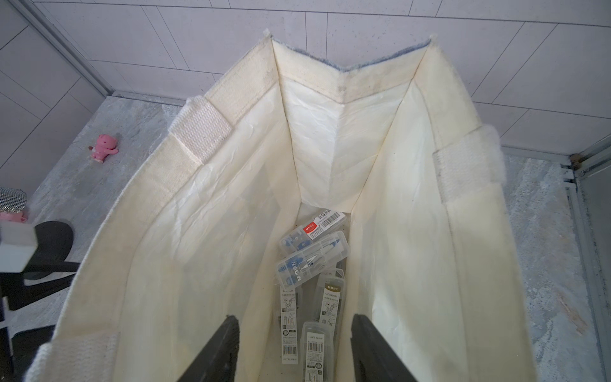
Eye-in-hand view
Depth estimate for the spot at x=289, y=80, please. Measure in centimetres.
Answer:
19
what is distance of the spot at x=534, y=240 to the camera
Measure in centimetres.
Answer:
36
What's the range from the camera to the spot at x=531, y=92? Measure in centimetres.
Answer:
35
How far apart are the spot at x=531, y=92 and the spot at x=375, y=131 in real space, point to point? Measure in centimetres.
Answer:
34
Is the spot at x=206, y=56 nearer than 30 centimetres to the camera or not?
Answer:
no
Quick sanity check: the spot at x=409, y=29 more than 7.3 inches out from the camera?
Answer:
yes
